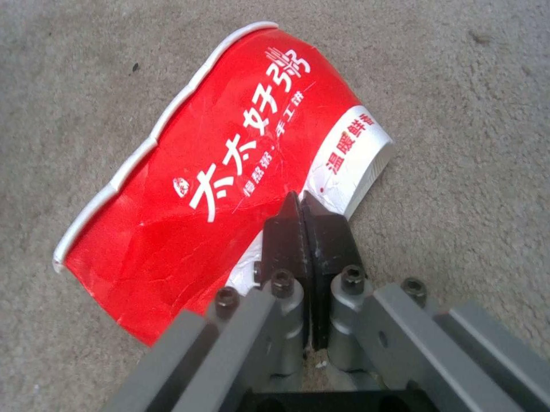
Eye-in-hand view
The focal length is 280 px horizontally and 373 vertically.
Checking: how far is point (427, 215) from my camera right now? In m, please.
0.168 m
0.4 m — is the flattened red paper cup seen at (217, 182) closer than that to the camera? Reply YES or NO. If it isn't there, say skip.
YES
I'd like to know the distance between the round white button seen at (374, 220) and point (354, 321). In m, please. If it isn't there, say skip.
skip
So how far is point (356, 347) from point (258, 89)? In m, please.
0.118 m
